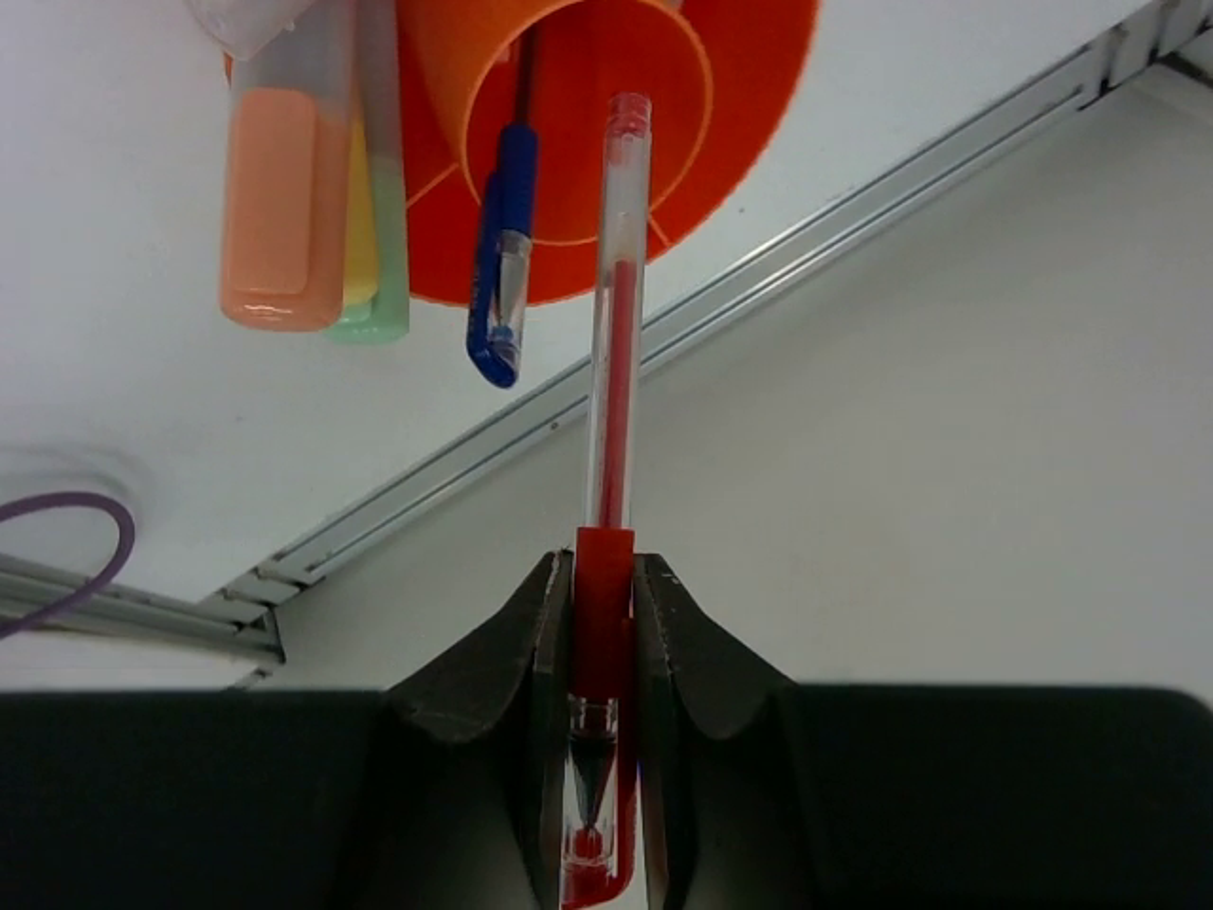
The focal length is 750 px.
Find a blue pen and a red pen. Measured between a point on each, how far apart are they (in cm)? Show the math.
Blue pen: at (506, 209), depth ≈ 17.1 cm
Red pen: at (599, 778), depth ≈ 11.3 cm
Offset in the image plane ≈ 10.7 cm
Depth offset = 17.1 − 11.3 = 5.8 cm
Straight-line distance = √(offset in the image plane² + depth offset²) = √(10.7² + 5.8²) = 12.2 cm
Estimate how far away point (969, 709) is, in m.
0.03
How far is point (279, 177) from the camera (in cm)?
14.3
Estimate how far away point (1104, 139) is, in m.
0.47
